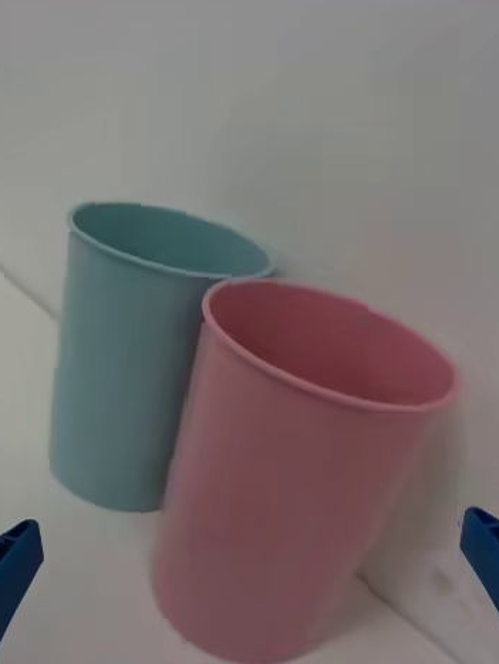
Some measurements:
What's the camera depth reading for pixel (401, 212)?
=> Approximately 40.4 cm.
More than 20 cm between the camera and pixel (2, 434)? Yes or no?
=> Yes.
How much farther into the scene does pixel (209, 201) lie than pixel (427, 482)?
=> Approximately 10.9 cm.
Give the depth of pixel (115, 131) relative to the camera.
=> Approximately 58.6 cm.
